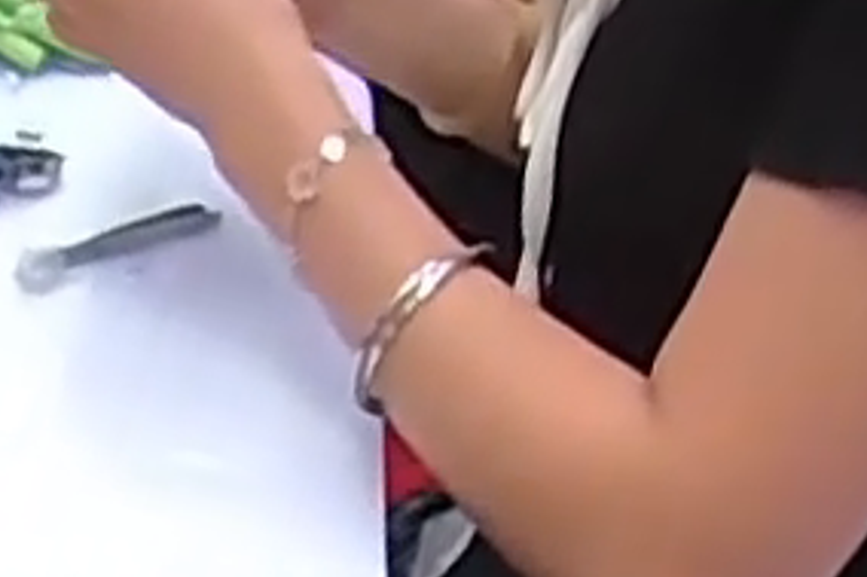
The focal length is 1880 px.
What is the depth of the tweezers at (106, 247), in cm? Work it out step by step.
Opposite edges: (16, 279), (210, 207)
Real span across the view ≈ 8.2 cm
Span in pixels = √((210 - 16)² + (279 - 207)²) = 207 px
Distance = focal length · real span / span in pixels = 1880 · 8.2 / 207 = 74.5 cm
